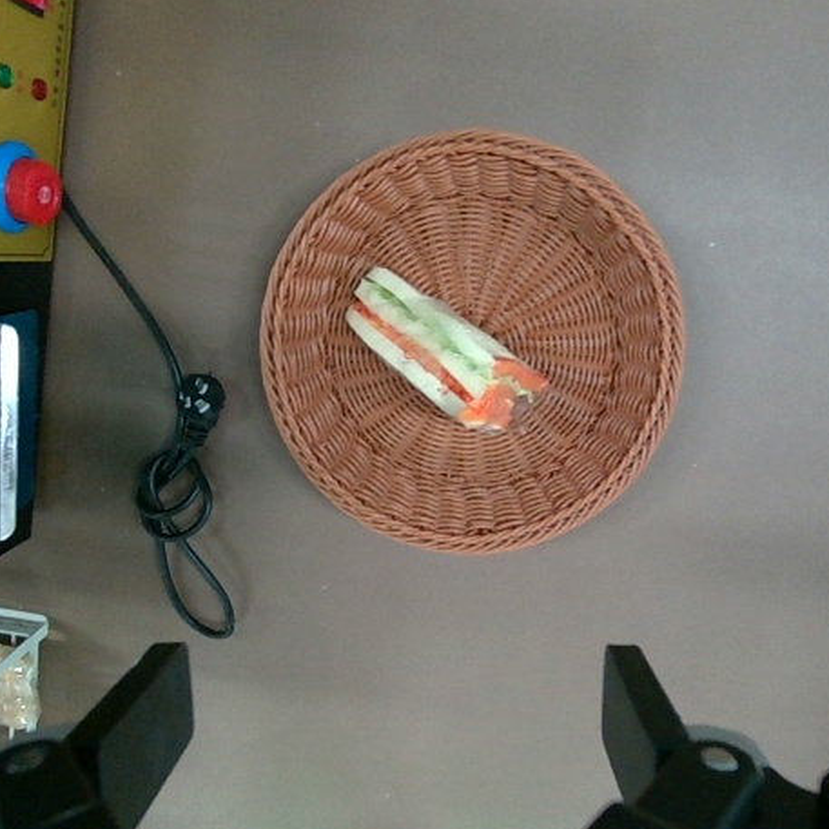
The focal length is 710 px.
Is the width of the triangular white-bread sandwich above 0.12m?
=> no
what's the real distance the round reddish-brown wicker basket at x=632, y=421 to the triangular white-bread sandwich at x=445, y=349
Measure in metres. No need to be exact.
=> 0.16m
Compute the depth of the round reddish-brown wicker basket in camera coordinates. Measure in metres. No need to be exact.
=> 0.51m
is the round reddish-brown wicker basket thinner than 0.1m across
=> no
